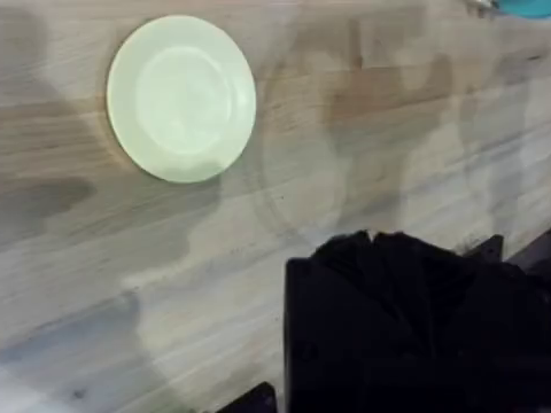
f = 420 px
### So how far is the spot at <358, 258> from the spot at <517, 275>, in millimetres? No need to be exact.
59 millimetres

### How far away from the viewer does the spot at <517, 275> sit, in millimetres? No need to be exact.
159 millimetres

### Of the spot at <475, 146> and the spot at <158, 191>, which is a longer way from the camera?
the spot at <475, 146>

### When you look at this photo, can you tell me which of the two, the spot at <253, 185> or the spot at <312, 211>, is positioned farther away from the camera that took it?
the spot at <312, 211>

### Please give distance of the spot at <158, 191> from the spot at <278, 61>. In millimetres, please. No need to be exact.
148 millimetres

